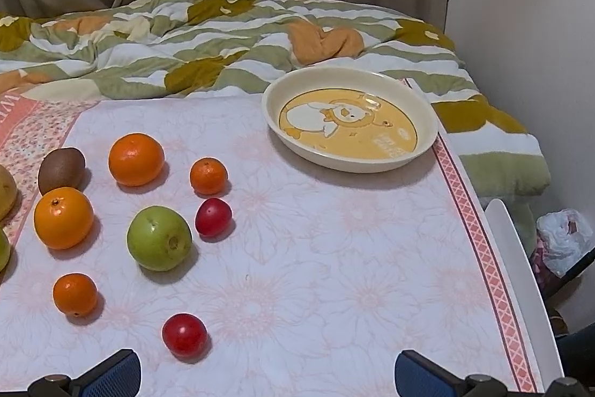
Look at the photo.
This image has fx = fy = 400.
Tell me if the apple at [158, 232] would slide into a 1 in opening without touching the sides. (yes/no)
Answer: No.
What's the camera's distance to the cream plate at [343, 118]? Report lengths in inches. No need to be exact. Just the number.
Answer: 18
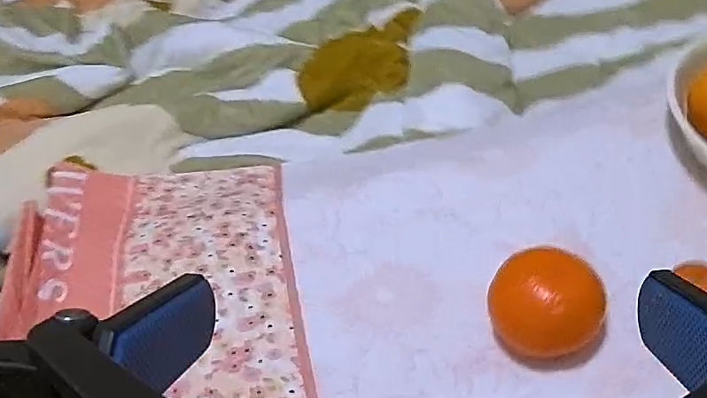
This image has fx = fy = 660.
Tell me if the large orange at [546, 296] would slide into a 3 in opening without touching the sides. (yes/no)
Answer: Yes.
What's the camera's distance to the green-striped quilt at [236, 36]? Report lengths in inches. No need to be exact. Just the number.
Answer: 36
